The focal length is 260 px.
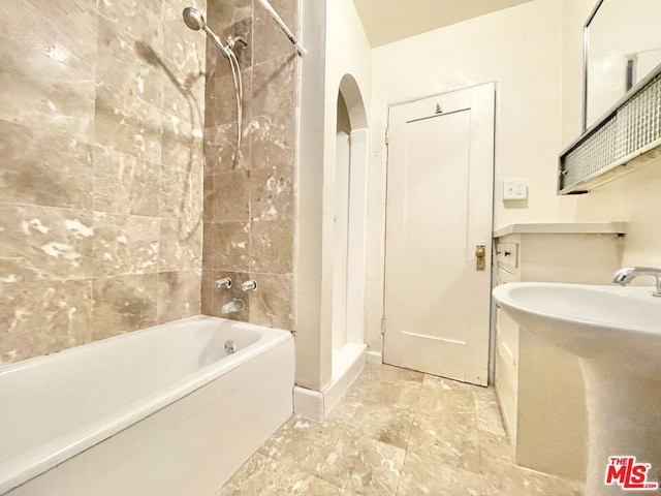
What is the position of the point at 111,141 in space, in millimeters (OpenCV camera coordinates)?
(-963, -469, 1127)

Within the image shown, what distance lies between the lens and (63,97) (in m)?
0.98

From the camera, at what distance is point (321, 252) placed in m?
1.24

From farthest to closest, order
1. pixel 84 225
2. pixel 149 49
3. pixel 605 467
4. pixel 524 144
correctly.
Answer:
1. pixel 524 144
2. pixel 149 49
3. pixel 84 225
4. pixel 605 467

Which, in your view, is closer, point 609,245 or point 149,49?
point 609,245

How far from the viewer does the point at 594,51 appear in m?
1.15

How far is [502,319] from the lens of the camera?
129 cm

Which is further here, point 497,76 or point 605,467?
point 497,76

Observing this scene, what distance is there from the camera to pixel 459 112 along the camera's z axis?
162cm

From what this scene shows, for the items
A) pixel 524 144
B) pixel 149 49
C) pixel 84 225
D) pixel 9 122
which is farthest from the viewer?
pixel 524 144

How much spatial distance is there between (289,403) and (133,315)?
87 cm

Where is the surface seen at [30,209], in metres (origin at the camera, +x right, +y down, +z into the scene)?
(-1.07, -0.14, 0.91)

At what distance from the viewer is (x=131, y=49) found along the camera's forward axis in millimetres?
1190

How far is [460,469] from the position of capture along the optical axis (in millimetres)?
967

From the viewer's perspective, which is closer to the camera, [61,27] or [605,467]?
[605,467]

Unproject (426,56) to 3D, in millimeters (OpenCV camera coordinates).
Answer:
(649, -1302, 1745)

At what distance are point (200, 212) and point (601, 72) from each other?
2066mm

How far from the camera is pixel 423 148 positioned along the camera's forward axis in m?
1.71

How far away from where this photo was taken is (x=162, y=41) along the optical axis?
1.32m

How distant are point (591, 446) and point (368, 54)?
228 centimetres

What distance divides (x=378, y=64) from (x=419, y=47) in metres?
0.29

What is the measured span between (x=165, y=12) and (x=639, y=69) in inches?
81.2

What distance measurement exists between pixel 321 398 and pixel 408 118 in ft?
5.89
